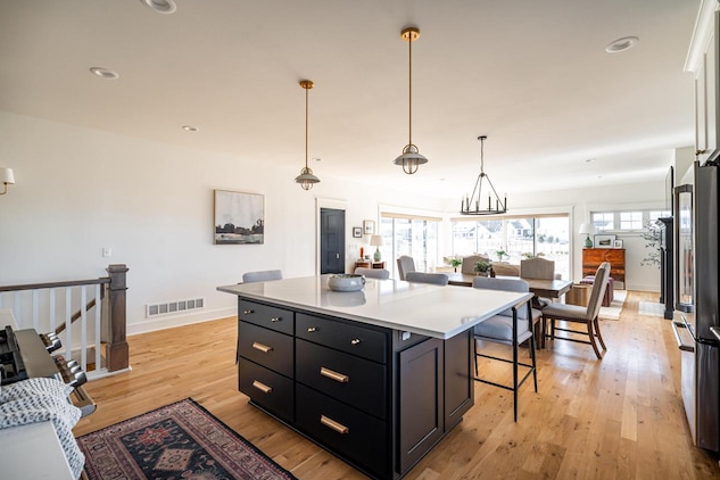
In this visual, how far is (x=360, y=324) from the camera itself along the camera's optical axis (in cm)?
176

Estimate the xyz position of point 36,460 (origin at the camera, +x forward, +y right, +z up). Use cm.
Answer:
(58, -54, -37)

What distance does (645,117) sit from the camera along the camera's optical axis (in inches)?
139

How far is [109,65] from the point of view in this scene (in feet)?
8.07

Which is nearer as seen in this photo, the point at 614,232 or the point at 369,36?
the point at 369,36

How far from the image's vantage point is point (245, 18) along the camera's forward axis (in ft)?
6.44

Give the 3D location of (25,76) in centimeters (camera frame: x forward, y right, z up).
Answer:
(265, -256, 125)

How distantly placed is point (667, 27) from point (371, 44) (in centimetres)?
174

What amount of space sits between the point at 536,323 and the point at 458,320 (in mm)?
2555

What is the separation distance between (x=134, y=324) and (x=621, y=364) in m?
5.41

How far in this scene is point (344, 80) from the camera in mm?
2703

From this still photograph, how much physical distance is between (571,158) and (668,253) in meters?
1.93

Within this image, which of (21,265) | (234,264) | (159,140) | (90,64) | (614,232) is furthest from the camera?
(614,232)

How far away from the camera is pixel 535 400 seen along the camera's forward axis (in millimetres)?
2642

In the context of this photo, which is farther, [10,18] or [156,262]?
[156,262]

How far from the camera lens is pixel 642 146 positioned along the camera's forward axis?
182 inches

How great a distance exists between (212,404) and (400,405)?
1.63 meters

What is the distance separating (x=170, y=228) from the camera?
15.0 ft

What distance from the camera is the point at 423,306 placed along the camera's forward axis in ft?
6.27

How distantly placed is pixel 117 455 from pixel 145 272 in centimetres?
284

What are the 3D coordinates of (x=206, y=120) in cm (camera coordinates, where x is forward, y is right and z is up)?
(360, -160, 125)

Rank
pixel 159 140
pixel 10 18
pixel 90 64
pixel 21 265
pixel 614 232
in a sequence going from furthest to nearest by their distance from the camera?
pixel 614 232, pixel 159 140, pixel 21 265, pixel 90 64, pixel 10 18
